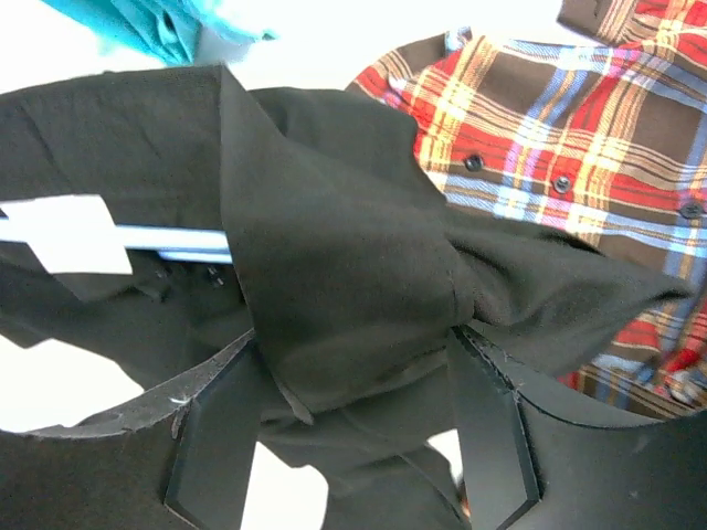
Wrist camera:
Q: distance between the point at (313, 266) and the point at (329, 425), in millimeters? That's roughly 167 millimeters.
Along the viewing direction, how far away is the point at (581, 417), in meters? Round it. It's 0.07 meters away.
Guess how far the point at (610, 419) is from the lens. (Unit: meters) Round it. I'd estimate 0.07 meters.
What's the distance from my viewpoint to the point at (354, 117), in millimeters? Somewhere near 293 millimeters.
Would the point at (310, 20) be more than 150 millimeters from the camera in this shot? yes
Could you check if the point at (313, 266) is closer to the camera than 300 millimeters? yes
